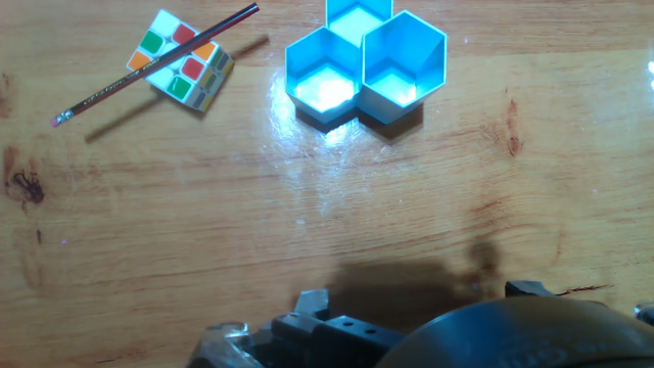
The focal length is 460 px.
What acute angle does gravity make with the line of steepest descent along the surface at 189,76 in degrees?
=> 88
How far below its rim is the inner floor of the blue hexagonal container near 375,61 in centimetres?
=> 11
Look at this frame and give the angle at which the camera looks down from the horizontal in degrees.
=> 88
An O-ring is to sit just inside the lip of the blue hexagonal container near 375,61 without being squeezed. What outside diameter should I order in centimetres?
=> 6
